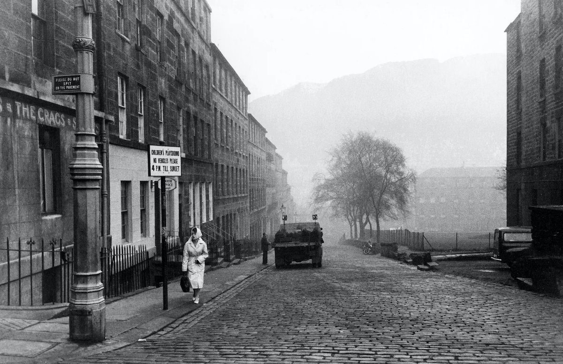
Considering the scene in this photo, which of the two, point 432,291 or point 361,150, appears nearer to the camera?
point 432,291

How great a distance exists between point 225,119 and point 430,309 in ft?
95.9

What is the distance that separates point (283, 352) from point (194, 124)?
20.9 metres

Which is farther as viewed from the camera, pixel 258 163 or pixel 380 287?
pixel 258 163

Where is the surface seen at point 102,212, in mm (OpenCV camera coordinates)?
(-5220, 878, 14141)

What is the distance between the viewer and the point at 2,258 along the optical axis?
8.99 metres

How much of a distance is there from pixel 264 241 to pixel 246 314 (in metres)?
15.4

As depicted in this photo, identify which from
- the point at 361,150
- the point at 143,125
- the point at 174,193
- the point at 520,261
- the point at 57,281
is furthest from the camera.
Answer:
the point at 361,150

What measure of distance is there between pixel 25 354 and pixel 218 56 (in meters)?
30.5

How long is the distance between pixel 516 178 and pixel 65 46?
28.8 meters

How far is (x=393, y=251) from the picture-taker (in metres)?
29.3

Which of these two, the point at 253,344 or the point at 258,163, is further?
the point at 258,163

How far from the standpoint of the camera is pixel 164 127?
2091cm

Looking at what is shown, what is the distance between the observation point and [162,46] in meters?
21.0

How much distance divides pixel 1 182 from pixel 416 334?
26.1 ft

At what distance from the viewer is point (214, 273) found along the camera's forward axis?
18.1m

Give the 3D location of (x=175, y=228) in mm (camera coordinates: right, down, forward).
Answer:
(-4858, 2145, 22109)

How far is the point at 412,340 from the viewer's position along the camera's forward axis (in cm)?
681

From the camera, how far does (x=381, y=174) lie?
54.6 m

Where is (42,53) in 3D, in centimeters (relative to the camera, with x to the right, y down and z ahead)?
(-545, -293, 1105)

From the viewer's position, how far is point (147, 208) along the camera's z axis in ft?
59.5

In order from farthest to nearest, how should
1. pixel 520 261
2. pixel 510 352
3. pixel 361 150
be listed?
pixel 361 150 → pixel 520 261 → pixel 510 352

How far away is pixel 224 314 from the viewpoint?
30.6ft
